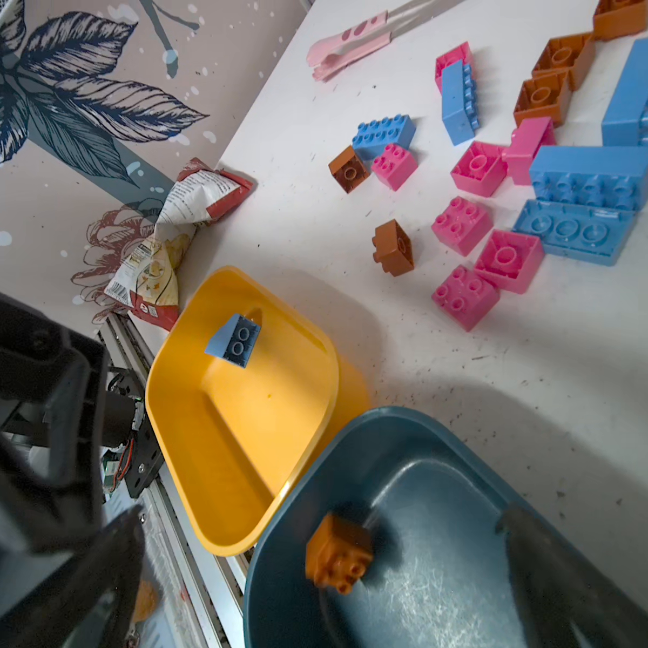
Question: Planning a pinch grasp: is the brown-orange studded plastic brick near column 339, row 557 narrower than the 77 millimetres finger gap?
Answer: yep

Question: What's the camera depth reading for the brown-orange studded plastic brick near column 339, row 557? (in mm) Answer in a sentence.
Answer: Judging by eye, the brown-orange studded plastic brick near column 339, row 557 is 222 millimetres from the camera.

Question: Which is the closer of the two, the pink brick near column 465, row 298 or the yellow plastic tray? Answer in a sentence.
Answer: Weighing the pink brick near column 465, row 298 against the yellow plastic tray for camera distance, the nearer is the pink brick.

